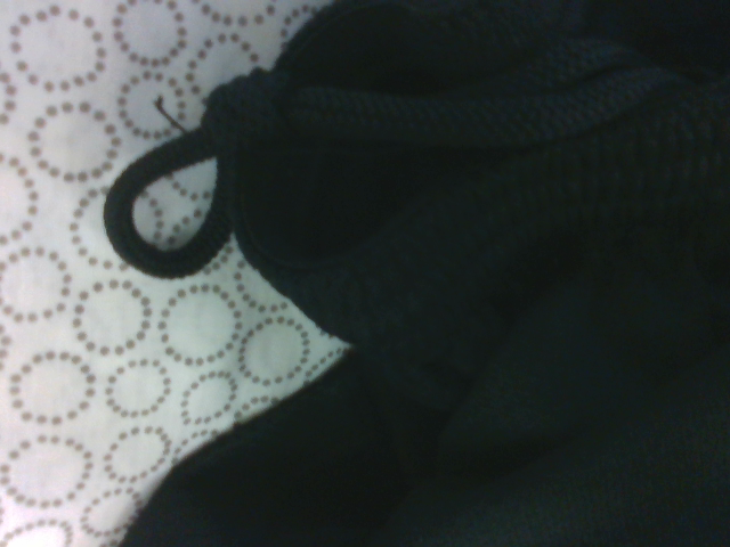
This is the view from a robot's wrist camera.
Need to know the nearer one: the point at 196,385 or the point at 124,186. the point at 124,186
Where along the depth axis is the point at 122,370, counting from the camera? 0.146 meters
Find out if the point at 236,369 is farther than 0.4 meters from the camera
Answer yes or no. no
